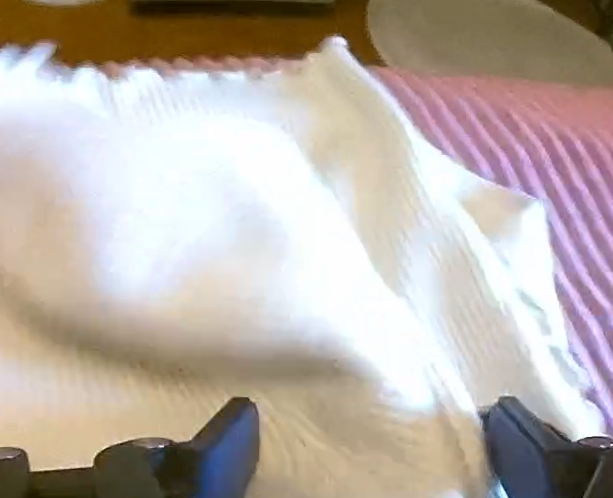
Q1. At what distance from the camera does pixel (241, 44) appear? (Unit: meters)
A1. 1.196 m

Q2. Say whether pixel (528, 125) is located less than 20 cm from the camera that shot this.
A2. Nope

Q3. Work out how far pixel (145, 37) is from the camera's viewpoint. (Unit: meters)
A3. 1.169 m

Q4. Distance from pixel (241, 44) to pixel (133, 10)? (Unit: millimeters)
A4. 225 mm

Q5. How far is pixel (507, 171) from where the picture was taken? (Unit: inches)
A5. 12.4 in

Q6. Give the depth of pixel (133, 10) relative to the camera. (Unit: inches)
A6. 47.7 in

